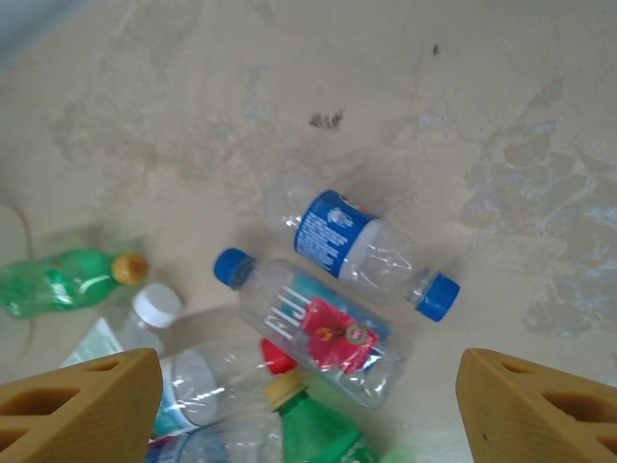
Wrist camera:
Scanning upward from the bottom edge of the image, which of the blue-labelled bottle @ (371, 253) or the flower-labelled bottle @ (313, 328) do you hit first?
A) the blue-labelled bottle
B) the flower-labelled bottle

B) the flower-labelled bottle

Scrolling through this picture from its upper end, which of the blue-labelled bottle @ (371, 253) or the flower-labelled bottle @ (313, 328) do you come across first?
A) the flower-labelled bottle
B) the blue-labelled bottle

B) the blue-labelled bottle

